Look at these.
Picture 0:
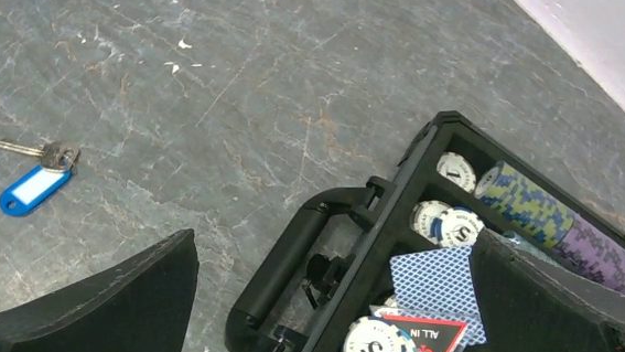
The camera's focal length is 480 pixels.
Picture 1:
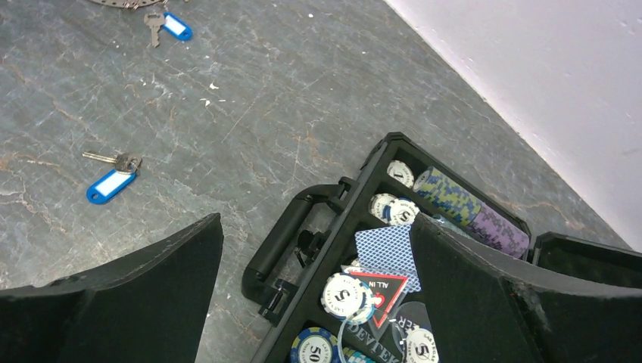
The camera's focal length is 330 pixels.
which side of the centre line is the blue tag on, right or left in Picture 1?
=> left
